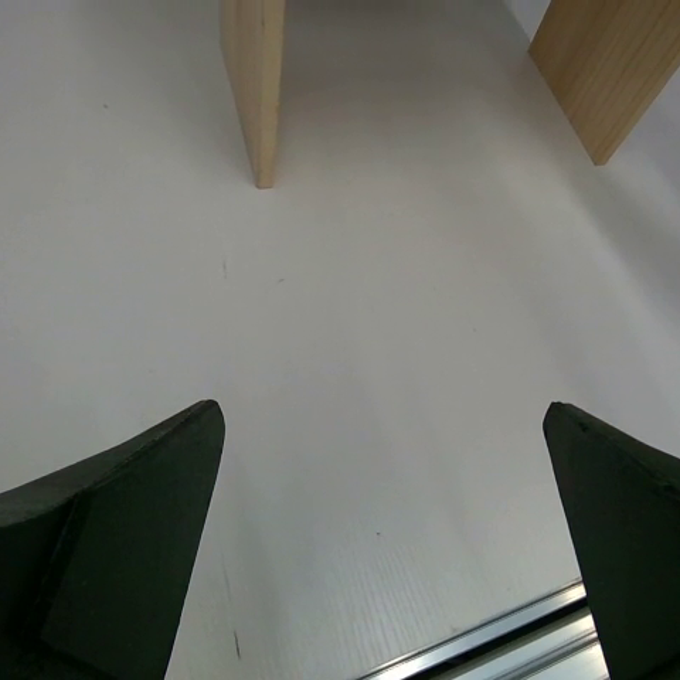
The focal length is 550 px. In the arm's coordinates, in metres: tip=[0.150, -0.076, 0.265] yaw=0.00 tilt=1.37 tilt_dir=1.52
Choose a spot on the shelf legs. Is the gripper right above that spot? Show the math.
Shelf legs: at (254, 85)
Where the gripper would land: (305, 552)
Error right in the picture ~ -0.076 m
Error up in the picture ~ 0.333 m
Picture right, in the arm's axes = (cos(yaw), sin(yaw)) = (cos(0.00), sin(0.00)) = (1.000, 0.000)
Picture up, in the arm's axes = (-sin(yaw), cos(yaw)) = (0.000, 1.000)
Move = error right * picture right + error up * picture up = -0.076 * (1.000, 0.000) + 0.333 * (0.000, 1.000) = (-0.076, 0.333) m
Goal = tip + move = (0.150, -0.076) + (-0.076, 0.333) = (0.074, 0.257) m
Distance to move = sqrt((-0.076)**2 + 0.333**2) = 0.342 m
Lined up (within 0.02 m)? 0.342 >= 0.02, so no
